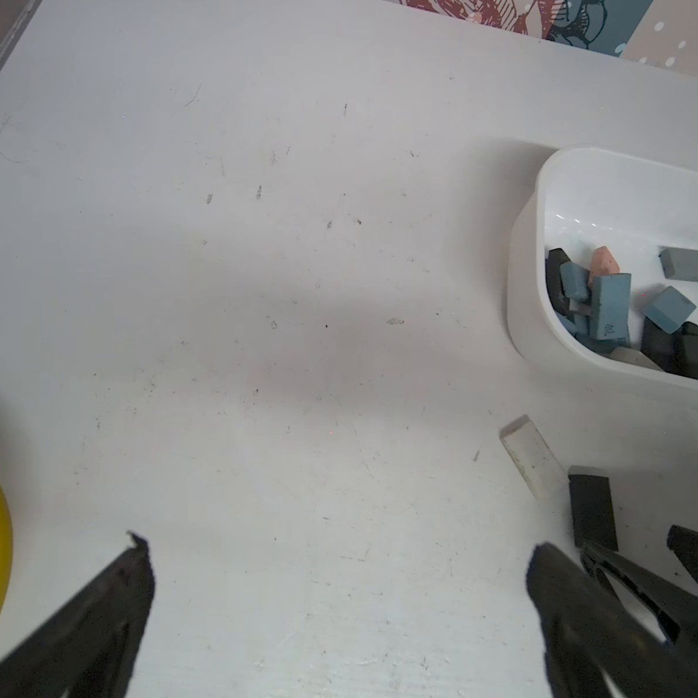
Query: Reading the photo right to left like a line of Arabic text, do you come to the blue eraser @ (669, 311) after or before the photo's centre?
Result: before
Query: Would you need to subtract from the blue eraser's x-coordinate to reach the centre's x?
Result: yes
